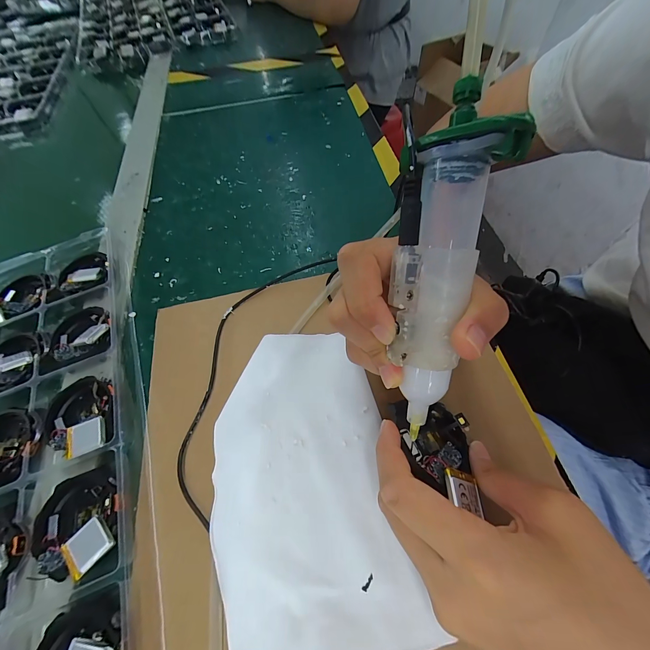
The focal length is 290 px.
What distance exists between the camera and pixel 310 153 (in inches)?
14.33

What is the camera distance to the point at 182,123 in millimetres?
425

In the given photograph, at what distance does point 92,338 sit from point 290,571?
21.5cm

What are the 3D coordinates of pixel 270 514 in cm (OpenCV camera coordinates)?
(-3.2, 11.2, 17.5)

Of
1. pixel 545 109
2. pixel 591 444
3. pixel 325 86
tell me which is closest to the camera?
pixel 545 109

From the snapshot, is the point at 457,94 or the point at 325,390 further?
the point at 325,390

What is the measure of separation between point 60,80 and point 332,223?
0.609 meters

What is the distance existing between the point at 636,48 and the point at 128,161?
0.477 m

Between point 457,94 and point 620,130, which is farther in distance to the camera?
point 620,130

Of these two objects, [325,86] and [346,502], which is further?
[325,86]

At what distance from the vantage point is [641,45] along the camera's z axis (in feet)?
0.555

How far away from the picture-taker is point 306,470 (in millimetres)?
188

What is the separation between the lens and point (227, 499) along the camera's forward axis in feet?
0.583

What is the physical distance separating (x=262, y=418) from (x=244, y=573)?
0.083 meters

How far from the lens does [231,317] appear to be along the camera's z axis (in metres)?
0.251

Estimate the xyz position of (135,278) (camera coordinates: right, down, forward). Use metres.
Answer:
(-0.185, -0.046, 0.288)

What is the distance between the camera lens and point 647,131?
0.625 ft

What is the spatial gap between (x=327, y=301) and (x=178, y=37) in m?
0.632

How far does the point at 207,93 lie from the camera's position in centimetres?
45.8

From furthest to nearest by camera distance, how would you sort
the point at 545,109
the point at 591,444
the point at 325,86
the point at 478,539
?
1. the point at 325,86
2. the point at 591,444
3. the point at 545,109
4. the point at 478,539

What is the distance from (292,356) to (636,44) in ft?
0.925

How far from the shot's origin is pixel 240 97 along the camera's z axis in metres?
0.442

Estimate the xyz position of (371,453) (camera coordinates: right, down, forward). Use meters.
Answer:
(0.030, 0.083, 0.190)
